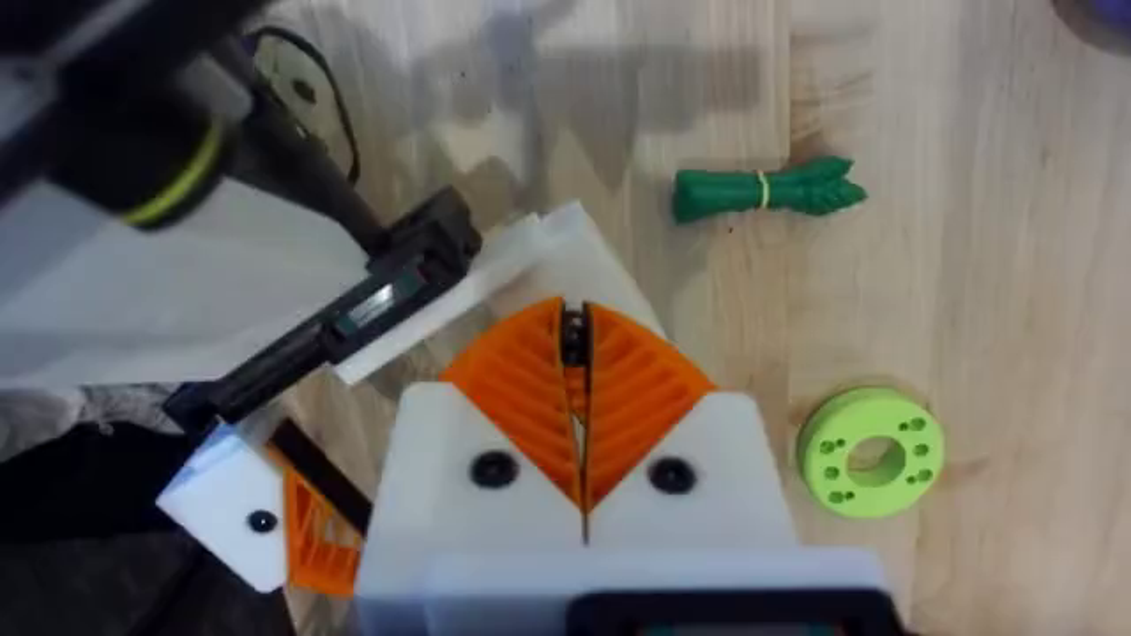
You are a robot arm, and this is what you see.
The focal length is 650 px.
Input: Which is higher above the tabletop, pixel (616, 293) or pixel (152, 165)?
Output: pixel (152, 165)
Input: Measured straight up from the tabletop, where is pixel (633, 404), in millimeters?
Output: 254
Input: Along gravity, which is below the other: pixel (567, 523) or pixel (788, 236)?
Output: pixel (788, 236)
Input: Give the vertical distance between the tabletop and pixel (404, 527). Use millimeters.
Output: 287
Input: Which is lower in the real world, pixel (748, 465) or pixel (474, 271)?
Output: pixel (474, 271)
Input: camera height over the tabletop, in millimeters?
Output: 371
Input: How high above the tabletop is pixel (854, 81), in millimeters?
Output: 0
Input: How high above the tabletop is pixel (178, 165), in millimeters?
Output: 283
